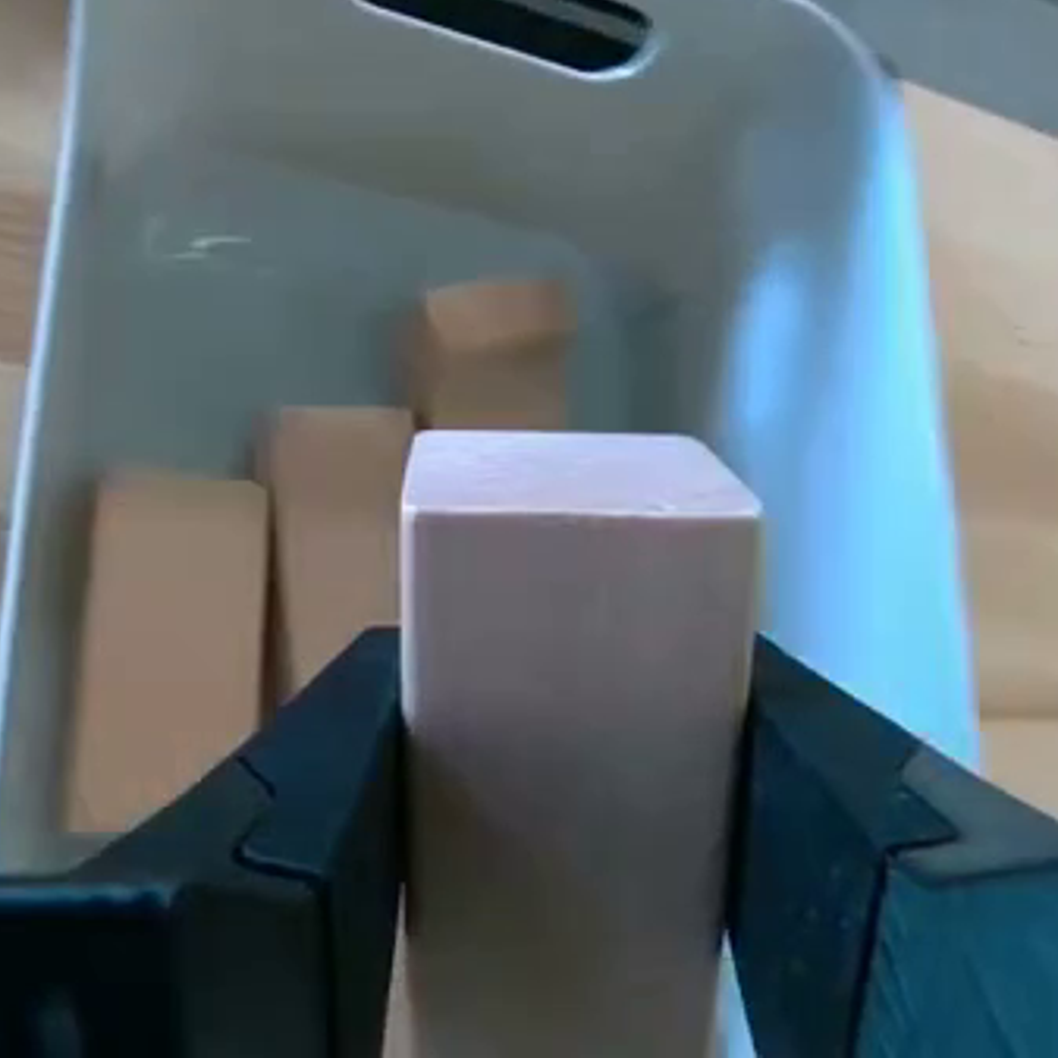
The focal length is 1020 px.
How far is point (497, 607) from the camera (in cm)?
8.1
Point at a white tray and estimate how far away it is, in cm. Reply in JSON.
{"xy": [324, 161], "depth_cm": 22.1}
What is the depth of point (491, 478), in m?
0.09
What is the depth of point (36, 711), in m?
0.18
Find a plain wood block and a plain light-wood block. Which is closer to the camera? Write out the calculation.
Plain wood block: at (494, 324), depth ≈ 21.2 cm
Plain light-wood block: at (585, 535), depth ≈ 8.0 cm
Depths: 8.0 < 21.2
Closer: plain light-wood block
